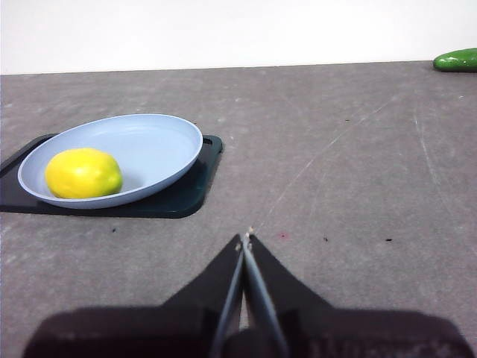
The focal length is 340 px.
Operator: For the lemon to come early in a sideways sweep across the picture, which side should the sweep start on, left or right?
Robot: Left.
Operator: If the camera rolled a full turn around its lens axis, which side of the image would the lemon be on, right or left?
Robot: Left.
